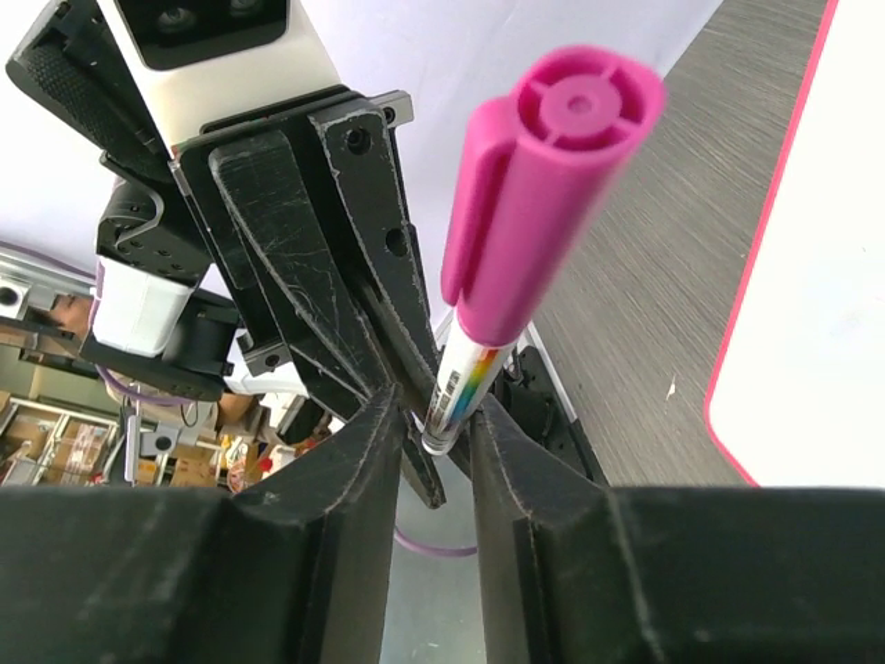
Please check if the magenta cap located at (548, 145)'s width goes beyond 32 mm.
no
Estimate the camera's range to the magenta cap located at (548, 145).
52 mm
